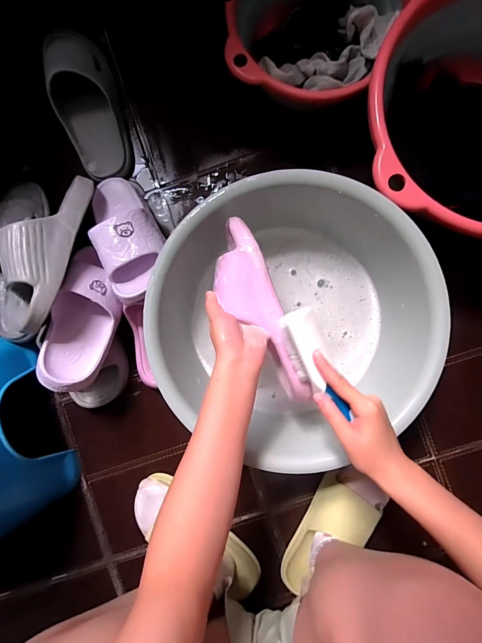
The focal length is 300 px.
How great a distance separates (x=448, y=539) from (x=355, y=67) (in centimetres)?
62.6

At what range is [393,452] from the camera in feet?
1.04

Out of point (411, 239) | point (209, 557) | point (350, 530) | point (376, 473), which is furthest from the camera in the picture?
point (350, 530)

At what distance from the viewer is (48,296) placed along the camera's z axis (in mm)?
414

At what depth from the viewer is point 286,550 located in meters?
0.53

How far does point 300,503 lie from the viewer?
55.0 cm

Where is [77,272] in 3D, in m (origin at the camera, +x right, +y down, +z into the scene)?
(-0.261, -0.078, 0.487)

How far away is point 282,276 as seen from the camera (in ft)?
1.70

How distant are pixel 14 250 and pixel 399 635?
54.6cm

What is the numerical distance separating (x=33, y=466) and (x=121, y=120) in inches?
23.60

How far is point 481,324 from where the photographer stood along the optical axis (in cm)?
56.1

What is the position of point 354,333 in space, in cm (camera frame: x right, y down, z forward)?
(19.1, 2.0, 51.1)

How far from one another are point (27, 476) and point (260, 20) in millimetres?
832

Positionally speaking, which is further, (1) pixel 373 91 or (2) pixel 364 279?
(2) pixel 364 279

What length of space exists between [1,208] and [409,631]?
71.3cm

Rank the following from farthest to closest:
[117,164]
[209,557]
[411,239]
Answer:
[117,164]
[411,239]
[209,557]

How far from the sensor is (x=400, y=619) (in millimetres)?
190

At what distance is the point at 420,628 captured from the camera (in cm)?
18.2

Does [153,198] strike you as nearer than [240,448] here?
No

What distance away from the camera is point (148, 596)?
260 millimetres

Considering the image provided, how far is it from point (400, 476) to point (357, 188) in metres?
0.34

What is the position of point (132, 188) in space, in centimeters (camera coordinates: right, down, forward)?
(-18.6, -22.8, 52.2)
